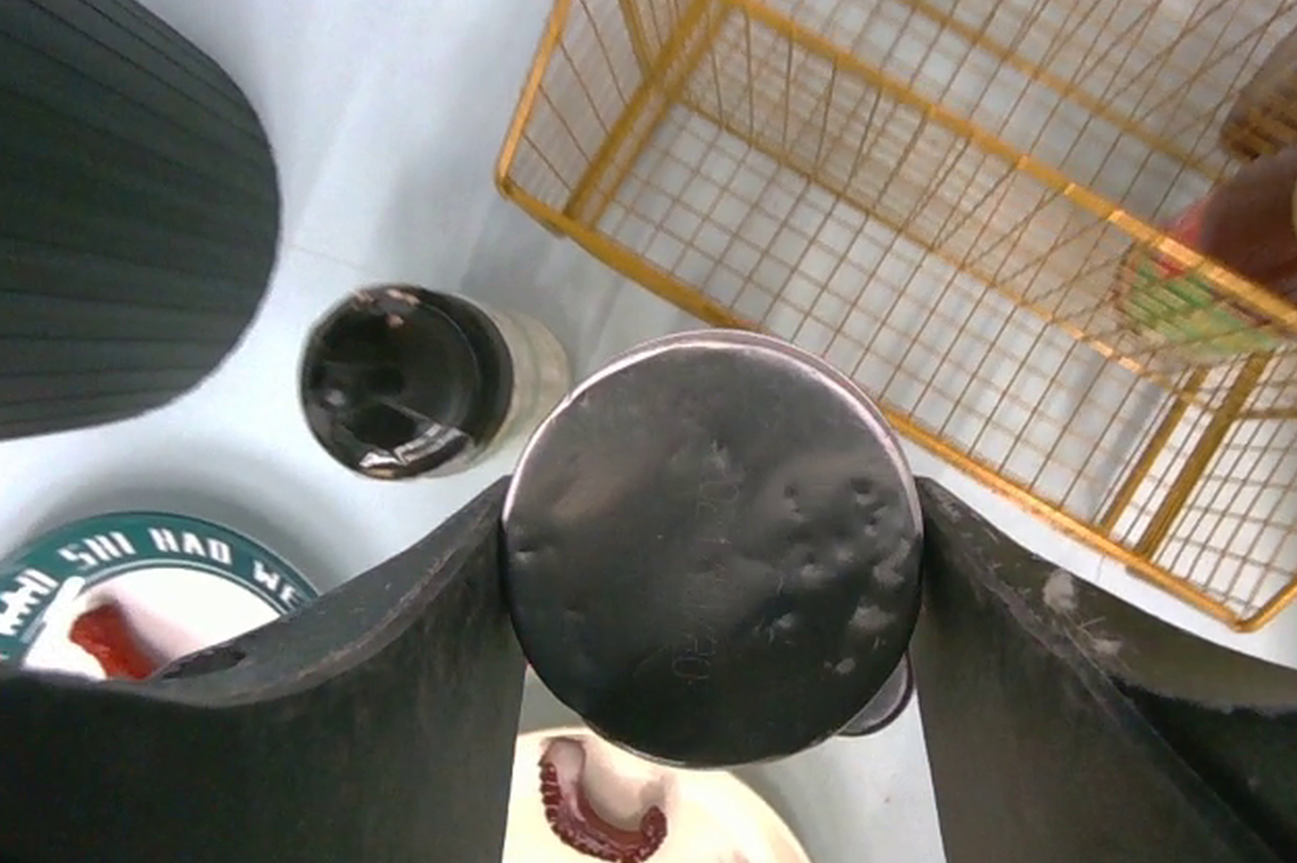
Which way the ribbed black plastic bin near x=59, y=169 moves to reach the black-lidded jar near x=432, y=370, left or right in the image: right.
Horizontal move in the image needed to bring the ribbed black plastic bin near x=59, y=169 to the silver-lidded container near x=712, y=521: right.
With the black-lidded jar as reference, camera depth of the silver-lidded container near x=712, y=521: closer.
the silver-lidded container near x=712, y=521 is the destination; in depth from the camera, the ribbed black plastic bin near x=59, y=169 goes closer
Vertical direction in the photo, the silver-lidded container near x=712, y=521 to the ribbed black plastic bin near x=59, y=169: up.
